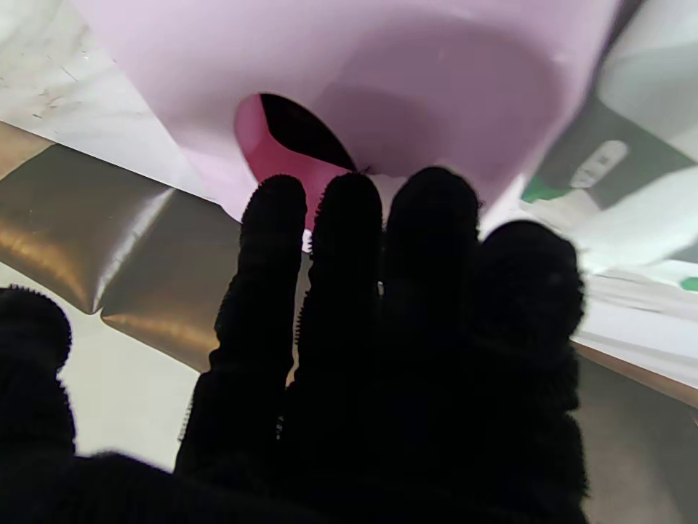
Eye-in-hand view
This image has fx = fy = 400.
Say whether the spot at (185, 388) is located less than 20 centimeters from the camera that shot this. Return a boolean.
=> False
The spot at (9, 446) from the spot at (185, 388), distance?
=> Looks like 36 centimeters.
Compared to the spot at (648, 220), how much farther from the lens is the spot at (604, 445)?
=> 26 centimeters, approximately.
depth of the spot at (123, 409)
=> Close to 38 centimeters.
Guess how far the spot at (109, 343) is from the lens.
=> Roughly 41 centimeters.
